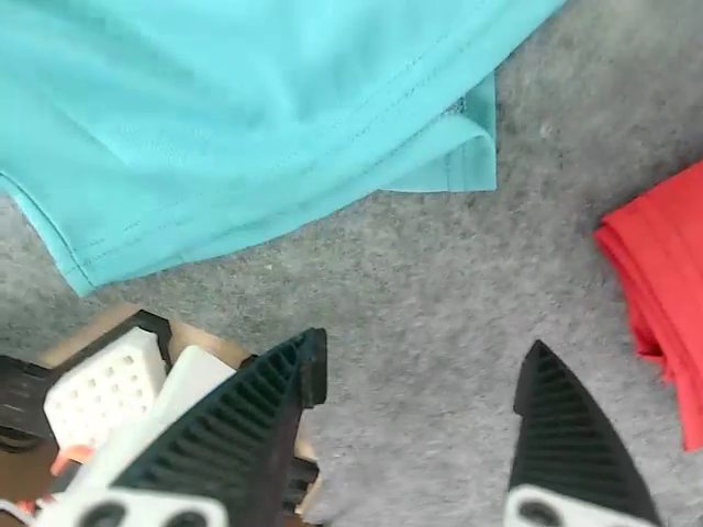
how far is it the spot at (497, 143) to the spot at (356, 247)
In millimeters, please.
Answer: 69 millimetres
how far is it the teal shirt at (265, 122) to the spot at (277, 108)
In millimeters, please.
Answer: 7 millimetres
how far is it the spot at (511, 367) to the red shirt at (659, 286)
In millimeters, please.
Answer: 75 millimetres
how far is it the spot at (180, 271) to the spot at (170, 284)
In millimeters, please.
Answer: 8 millimetres
